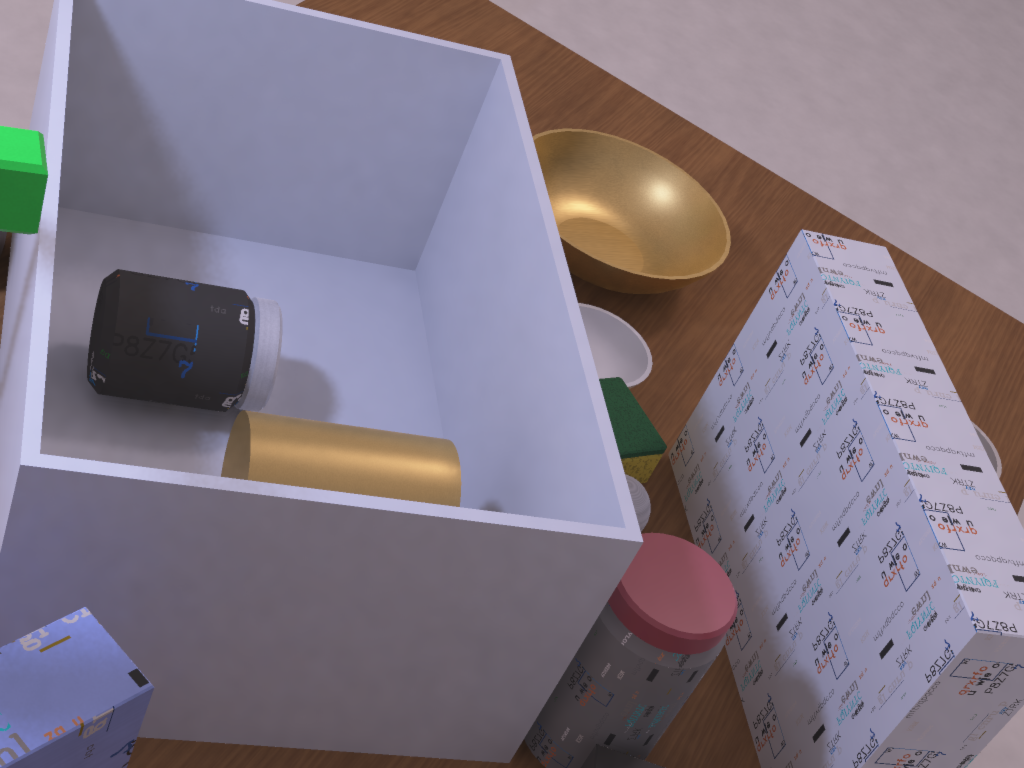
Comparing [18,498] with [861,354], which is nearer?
[18,498]

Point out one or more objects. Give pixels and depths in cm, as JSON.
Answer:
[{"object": "jar", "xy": [183, 343], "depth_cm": 85.0}]

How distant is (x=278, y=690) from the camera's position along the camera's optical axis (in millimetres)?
732

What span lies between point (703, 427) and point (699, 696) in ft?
0.574

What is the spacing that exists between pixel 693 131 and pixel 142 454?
636 millimetres

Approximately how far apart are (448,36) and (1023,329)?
1.694ft

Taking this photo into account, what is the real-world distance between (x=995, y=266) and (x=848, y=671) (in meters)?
2.053

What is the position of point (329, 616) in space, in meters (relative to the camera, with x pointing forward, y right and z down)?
(0.700, -0.079, 0.100)

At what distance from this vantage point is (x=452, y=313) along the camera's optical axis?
97.3cm

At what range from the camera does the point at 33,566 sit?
0.648 metres

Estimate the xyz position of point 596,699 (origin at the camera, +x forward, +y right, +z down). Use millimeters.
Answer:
(763, 40, 149)

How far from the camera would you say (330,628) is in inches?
27.79

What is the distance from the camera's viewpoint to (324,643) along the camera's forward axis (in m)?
0.713

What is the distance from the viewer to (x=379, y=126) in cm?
97.7

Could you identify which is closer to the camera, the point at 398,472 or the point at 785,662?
the point at 398,472

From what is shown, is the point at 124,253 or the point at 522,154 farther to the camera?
the point at 124,253

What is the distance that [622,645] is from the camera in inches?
29.11

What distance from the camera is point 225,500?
639 millimetres
